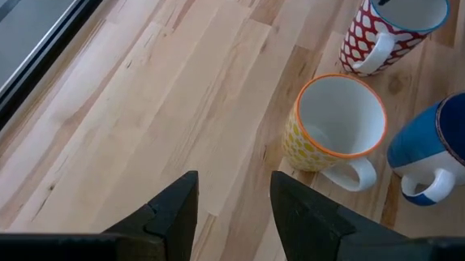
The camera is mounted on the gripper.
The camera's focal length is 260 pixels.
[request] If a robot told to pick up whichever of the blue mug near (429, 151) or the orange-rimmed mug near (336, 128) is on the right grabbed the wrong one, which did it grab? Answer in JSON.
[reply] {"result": "the orange-rimmed mug"}
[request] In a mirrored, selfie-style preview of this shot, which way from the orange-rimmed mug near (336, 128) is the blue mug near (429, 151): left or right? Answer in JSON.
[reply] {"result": "left"}
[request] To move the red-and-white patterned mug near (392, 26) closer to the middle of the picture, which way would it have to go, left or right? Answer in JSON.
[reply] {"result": "left"}
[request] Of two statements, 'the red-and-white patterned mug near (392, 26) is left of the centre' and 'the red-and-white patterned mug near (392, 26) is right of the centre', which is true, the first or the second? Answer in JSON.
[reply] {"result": "the second"}
